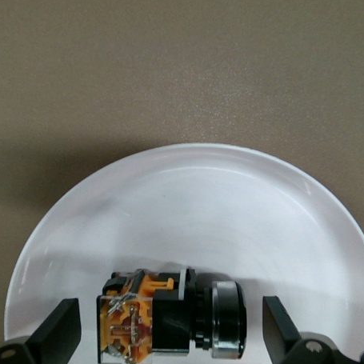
the white plate at pixel <197, 204> left-right relation to gripper: right
Image-frame vertical shift to point the fingers at the white plate at pixel <197, 204>: up
